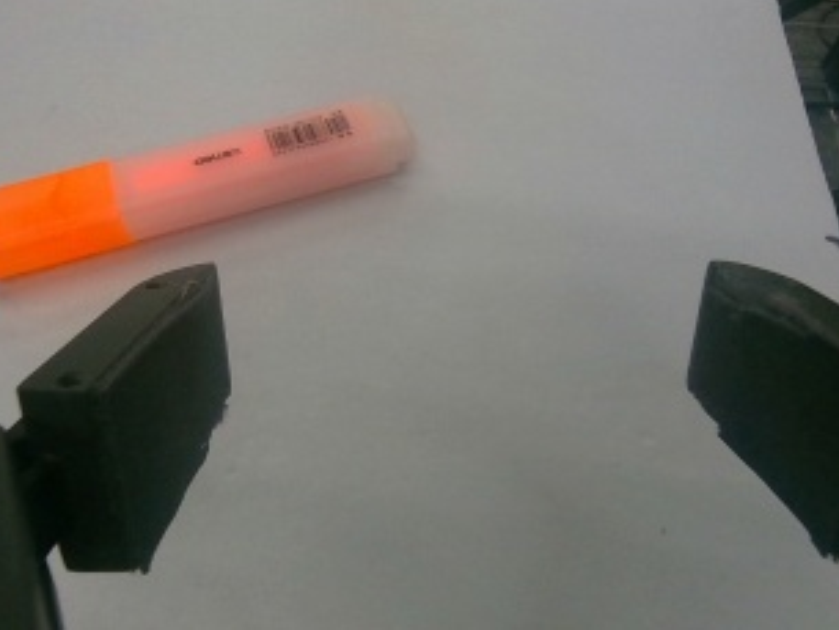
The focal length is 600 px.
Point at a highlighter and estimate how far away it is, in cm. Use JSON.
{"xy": [39, 224], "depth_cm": 15.0}
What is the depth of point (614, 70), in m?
0.206
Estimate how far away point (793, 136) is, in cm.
18.9
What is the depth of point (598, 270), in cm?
16.1
